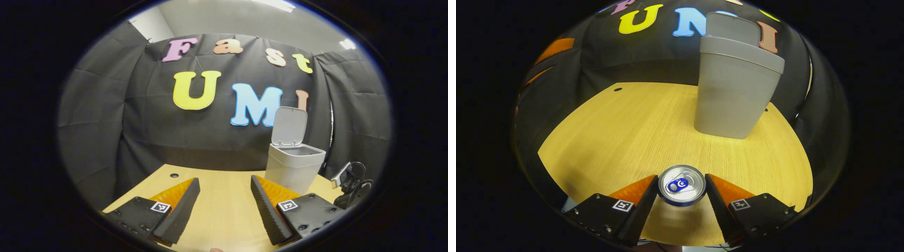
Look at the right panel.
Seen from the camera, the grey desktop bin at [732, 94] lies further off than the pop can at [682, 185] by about 107 millimetres.
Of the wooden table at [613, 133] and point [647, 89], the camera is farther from point [647, 89].
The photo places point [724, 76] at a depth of 199 millimetres.
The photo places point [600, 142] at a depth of 271 millimetres.
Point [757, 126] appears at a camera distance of 365 millimetres.
